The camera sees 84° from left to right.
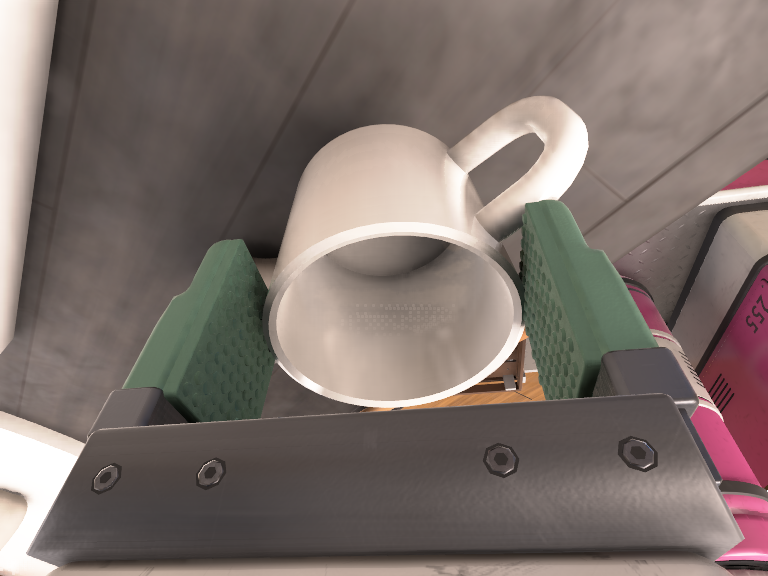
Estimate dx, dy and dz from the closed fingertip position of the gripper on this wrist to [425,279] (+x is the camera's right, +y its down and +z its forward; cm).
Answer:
(1.8, 0.2, 6.5)

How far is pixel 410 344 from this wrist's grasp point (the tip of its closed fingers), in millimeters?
51

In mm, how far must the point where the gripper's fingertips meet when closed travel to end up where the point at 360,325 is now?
54

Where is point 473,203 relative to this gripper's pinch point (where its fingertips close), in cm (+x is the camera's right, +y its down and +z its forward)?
(2.6, -2.0, -0.1)

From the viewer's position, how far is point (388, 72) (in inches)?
7.81

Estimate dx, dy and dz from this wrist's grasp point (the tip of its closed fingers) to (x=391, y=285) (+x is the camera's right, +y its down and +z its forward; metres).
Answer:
(0.002, 0.004, 0.069)

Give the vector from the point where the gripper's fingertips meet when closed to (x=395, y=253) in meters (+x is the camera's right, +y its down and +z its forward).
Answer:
(0.004, -0.011, 0.066)

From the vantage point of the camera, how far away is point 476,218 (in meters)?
0.121

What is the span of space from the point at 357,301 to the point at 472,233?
0.088 m

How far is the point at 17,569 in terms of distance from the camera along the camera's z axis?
80.8 cm

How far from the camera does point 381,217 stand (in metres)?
0.107

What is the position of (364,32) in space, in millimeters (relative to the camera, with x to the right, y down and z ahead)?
(-9, -112, 187)

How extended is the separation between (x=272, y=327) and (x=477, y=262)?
0.082m

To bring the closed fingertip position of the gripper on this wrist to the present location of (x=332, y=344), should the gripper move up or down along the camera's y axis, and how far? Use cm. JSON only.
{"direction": "down", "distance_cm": 2.7}

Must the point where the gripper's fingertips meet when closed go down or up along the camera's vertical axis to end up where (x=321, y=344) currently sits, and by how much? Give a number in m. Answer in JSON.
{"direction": "down", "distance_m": 0.026}

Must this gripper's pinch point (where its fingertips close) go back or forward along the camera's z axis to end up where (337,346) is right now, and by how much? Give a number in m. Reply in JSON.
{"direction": "forward", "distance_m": 0.034}

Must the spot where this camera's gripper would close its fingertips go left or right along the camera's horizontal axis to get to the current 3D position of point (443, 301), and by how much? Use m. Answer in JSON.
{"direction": "right", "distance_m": 0.024}

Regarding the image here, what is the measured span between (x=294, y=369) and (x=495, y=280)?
74 mm

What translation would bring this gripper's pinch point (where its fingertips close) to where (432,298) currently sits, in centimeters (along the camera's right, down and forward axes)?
(2.0, 1.0, 5.4)

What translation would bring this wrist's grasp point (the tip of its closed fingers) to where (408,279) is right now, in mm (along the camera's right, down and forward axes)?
(10, 1, 70)
